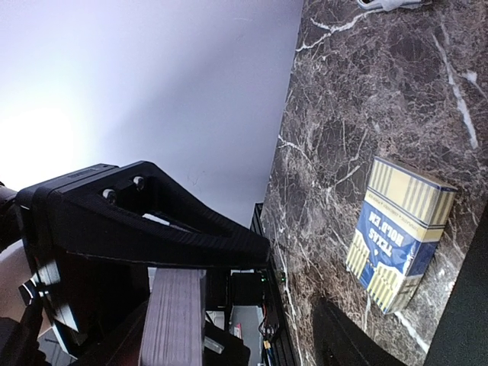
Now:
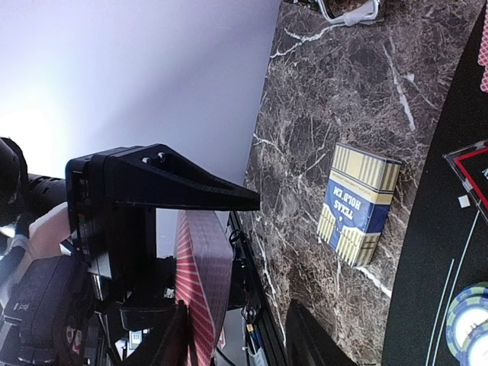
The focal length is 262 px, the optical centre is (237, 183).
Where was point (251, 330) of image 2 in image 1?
[268, 347]
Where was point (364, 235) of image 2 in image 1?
[404, 278]
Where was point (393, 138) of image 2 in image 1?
[448, 155]
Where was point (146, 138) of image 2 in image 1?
[162, 139]
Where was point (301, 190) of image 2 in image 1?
[330, 205]
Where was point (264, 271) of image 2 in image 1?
[285, 288]
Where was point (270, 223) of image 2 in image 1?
[293, 237]
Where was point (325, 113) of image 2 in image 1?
[360, 116]
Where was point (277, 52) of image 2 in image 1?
[304, 45]
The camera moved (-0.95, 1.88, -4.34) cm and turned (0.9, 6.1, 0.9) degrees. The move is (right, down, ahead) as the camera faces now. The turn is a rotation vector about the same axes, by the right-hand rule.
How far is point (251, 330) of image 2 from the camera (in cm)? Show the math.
In image 1: (268, 347)
Lens distortion: too large to triangulate
Estimated depth ≈ 44.5 cm
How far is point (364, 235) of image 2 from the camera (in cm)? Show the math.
In image 1: (404, 278)
Lens distortion: too large to triangulate
Estimated depth ≈ 18.2 cm
